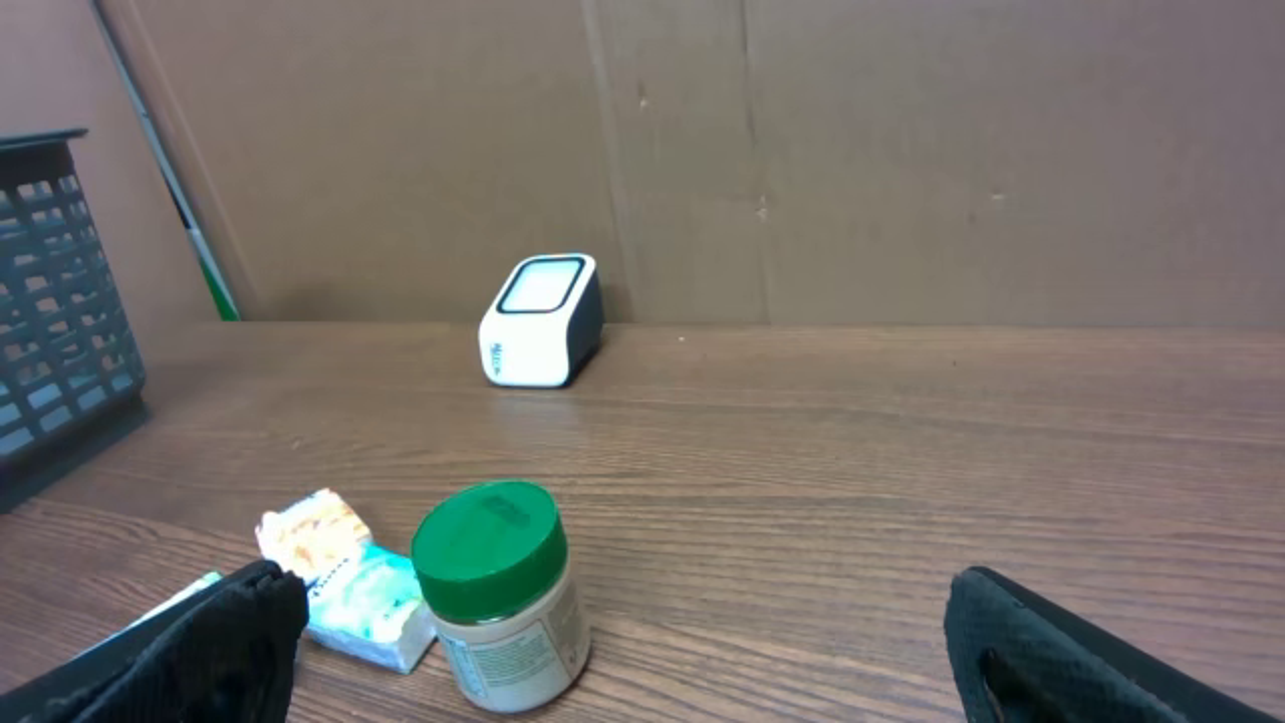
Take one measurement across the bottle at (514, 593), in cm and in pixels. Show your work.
True size ≈ 5.9 cm
Edge pixels: (434, 620), (571, 574)
Size in the image = √((571 − 434)² + (620 − 574)²) = 145 px
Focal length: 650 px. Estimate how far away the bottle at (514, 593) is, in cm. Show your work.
Distance = focal length × true size ÷ size in the image = 650 × 5.9 ÷ 145 = 26.4 cm
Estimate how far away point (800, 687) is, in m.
0.283
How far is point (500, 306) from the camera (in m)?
0.606
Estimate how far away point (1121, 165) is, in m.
0.479
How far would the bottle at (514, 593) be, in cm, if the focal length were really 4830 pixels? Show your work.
Distance = focal length × true size ÷ size in the image = 4830 × 5.9 ÷ 145 = 196.5 cm
